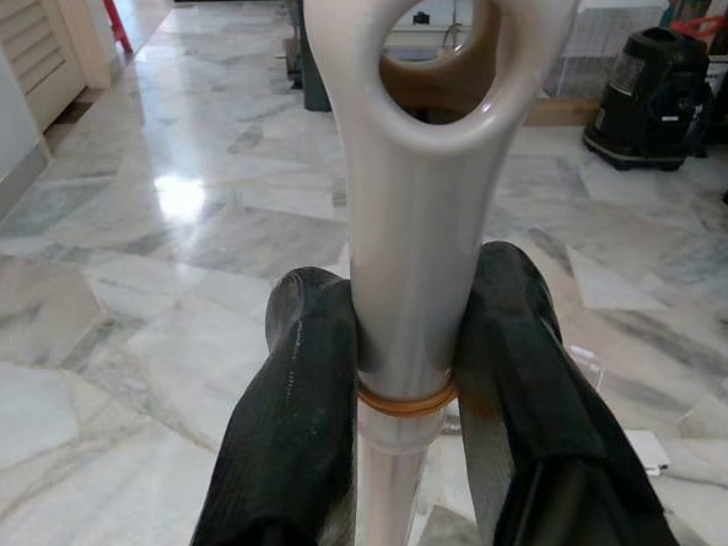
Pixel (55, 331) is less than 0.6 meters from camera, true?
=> No
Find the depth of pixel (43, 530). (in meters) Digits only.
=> 0.833
